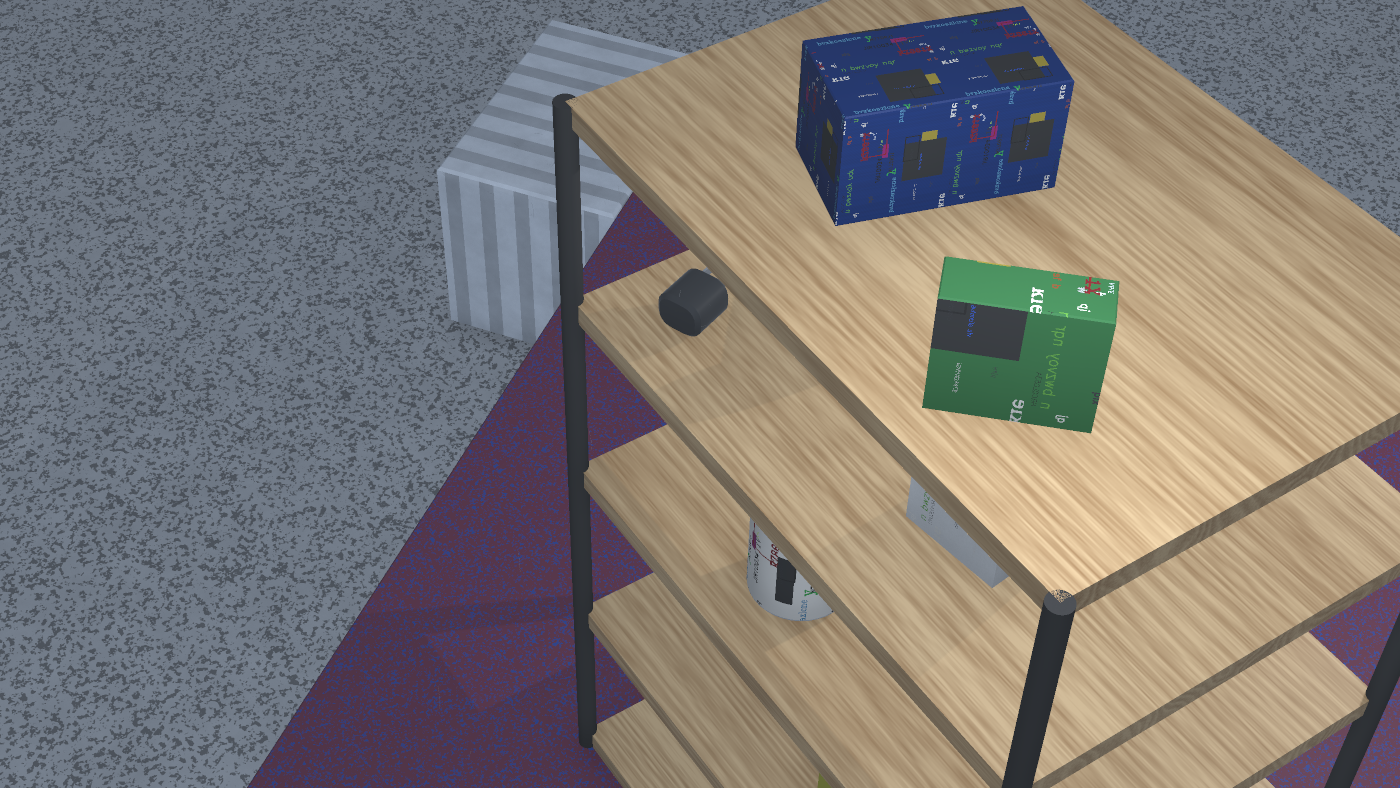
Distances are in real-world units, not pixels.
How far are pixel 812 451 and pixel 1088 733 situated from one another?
0.762 feet

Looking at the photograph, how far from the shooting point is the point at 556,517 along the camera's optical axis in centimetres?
172.9

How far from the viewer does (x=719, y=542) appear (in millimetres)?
1299

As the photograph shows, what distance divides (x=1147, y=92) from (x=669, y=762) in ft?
2.172

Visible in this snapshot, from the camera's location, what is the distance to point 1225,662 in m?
1.051

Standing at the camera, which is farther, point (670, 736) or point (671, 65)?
point (670, 736)

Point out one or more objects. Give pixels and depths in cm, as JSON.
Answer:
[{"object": "box", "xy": [931, 114], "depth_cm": 101.9}]

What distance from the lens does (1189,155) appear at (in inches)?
43.42

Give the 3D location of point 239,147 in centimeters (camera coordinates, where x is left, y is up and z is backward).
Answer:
(72.6, 38.8, -318.0)

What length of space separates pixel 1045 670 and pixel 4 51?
9.349ft

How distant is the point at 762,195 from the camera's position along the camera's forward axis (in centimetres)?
107.3

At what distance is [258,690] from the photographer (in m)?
2.455

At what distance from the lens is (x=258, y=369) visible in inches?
111.72

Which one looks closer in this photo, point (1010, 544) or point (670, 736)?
point (1010, 544)

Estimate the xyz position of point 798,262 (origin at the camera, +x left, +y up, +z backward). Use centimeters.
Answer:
(-5.1, 6.8, -103.6)

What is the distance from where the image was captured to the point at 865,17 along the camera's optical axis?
1.187 m

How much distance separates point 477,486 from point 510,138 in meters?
1.093

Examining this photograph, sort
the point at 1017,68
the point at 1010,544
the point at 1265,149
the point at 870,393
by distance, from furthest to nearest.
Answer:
the point at 1265,149, the point at 1017,68, the point at 870,393, the point at 1010,544
